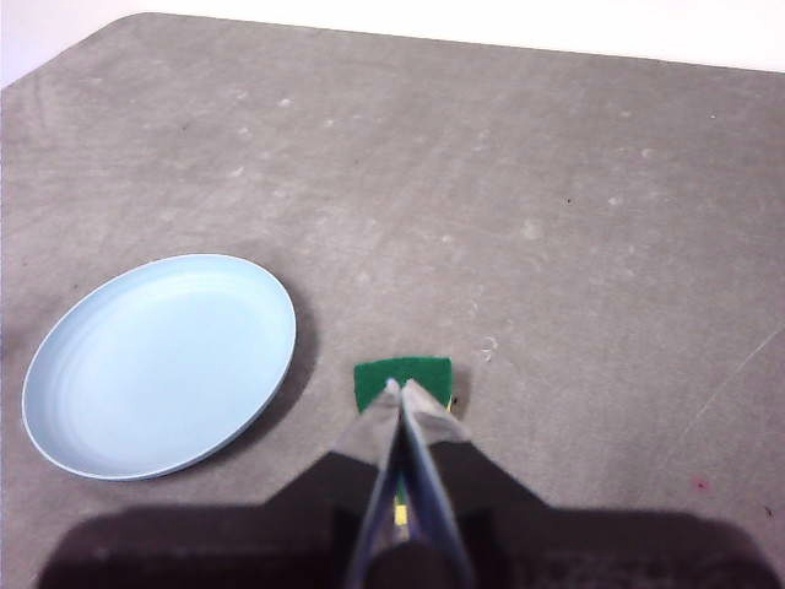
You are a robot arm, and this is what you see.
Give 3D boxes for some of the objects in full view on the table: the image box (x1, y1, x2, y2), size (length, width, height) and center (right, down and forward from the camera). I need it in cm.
light blue plate: [22, 254, 296, 480], [19.7, 18.6, 2.0], [-17.6, 4.8, 43.5] cm

